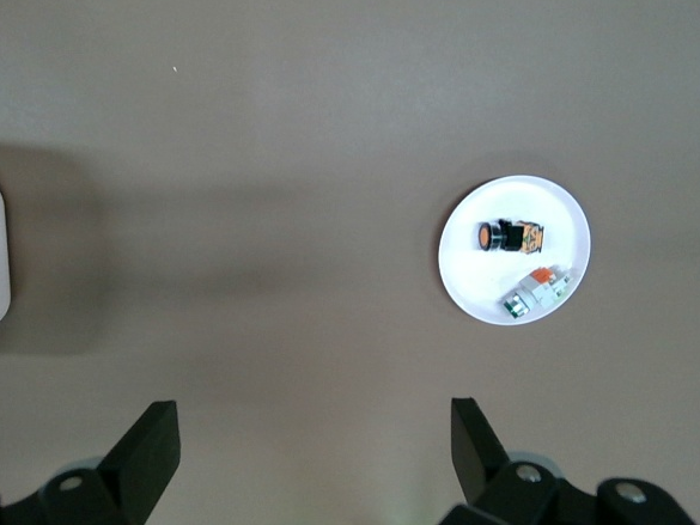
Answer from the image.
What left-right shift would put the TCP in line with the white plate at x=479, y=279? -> Approximately 7.1 inches to the right.
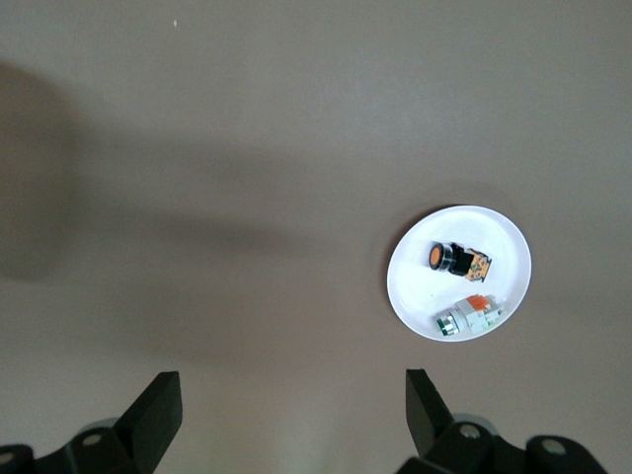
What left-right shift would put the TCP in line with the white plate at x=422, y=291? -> Approximately 6.0 inches to the right.
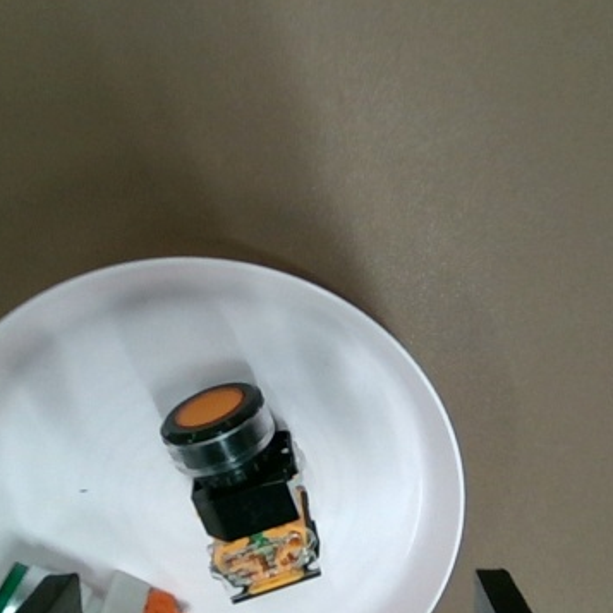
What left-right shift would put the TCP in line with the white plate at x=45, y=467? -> Approximately 3.4 inches to the left.
